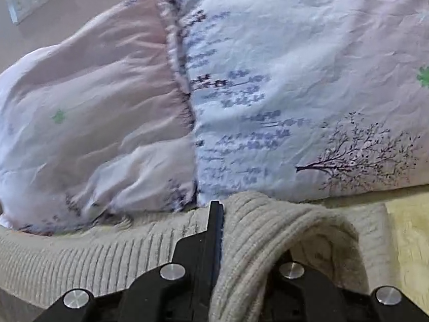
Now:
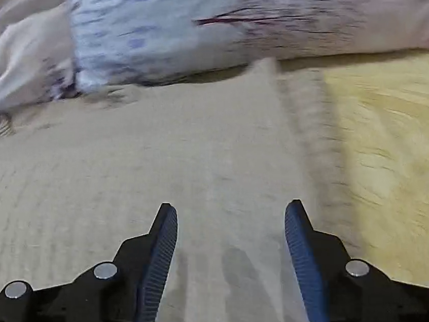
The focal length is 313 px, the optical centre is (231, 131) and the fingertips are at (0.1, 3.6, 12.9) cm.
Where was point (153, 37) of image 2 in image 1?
[263, 176]
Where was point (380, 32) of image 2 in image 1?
out of view
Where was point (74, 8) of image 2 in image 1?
[197, 144]
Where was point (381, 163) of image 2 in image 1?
[422, 271]
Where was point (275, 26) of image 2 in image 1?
[353, 172]
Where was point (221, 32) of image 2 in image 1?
[314, 176]
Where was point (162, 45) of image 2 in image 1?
[269, 183]
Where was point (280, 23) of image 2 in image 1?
[356, 169]
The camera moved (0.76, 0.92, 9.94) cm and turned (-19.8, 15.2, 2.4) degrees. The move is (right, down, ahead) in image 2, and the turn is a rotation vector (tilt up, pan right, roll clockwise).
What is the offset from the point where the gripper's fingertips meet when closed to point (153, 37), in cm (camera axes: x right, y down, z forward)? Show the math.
Same point in image 1: (263, 176)
Lens distortion: too large to triangulate
Estimated depth ≈ 25.6 cm
Right of the camera ≈ -6.8 cm
Down from the camera ≈ -8.2 cm
From the fingertips = (right, down, depth) - fingertips = (-6.8, -8.2, 25.6) - (0.1, 3.6, 12.9) = (-6.9, -11.8, 12.7) cm
Would the fingertips close on that exact spot? no
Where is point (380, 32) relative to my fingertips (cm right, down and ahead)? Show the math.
Same point in image 1: out of view, so can't triangulate
Estimated depth ≈ 23.6 cm
Right of the camera ≈ 12.7 cm
Down from the camera ≈ -8.5 cm
From the fingertips = (right, down, depth) - fingertips = (12.7, -8.5, 23.6) - (0.1, 3.6, 12.9) = (12.6, -12.1, 10.7) cm
Would the fingertips close on that exact spot? no
